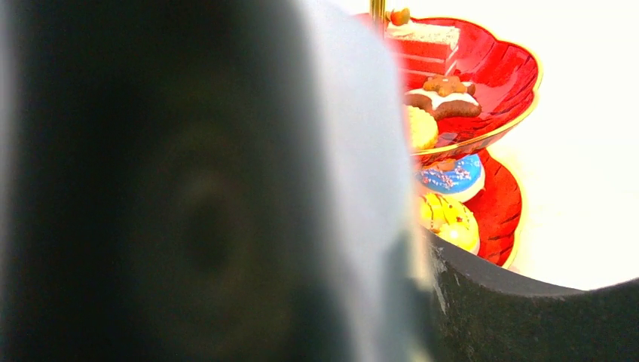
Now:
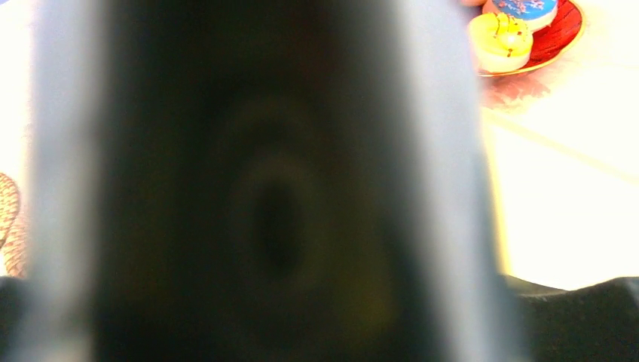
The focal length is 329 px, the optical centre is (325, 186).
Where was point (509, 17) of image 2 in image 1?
[439, 199]
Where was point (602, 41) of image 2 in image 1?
[540, 185]
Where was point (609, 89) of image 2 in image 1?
[580, 249]
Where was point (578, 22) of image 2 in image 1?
[513, 184]
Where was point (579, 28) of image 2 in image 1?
[518, 193]
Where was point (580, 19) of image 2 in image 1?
[514, 180]
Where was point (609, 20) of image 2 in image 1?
[533, 158]
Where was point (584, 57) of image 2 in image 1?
[533, 211]
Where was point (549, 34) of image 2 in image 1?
[487, 196]
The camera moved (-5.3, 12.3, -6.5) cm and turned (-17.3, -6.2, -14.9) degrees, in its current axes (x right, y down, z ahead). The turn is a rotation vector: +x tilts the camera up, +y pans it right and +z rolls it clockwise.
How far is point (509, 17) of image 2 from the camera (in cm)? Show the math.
Same point in image 1: (439, 199)
Lens distortion: small
Without the rotation = (439, 199) rotated by (17.3, 6.2, 14.9) degrees = (489, 133)
Parallax in y = 133 - 17 = 116 px
Pixels from centre = 133 - 186 = -53 px
Depth = (focal length * move down - pixels from centre * move ahead) / parallax = (329 * 12.3 - (-53) * (-6.5)) / 116 = (4046.7 - 344.5) / 116 = 3702.2 / 116 = 31.9 cm
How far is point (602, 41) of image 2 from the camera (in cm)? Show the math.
Same point in image 1: (540, 185)
Lens distortion: small
Without the rotation = (540, 185) rotated by (17.3, 6.2, 14.9) degrees = (606, 147)
Parallax in y = 147 - 41 = 106 px
Pixels from centre = 147 - 186 = -39 px
Depth = (focal length * move down - pixels from centre * move ahead) / parallax = (329 * 12.3 - (-39) * (-6.5)) / 106 = (4046.7 - 253.5) / 106 = 3793.2 / 106 = 35.8 cm
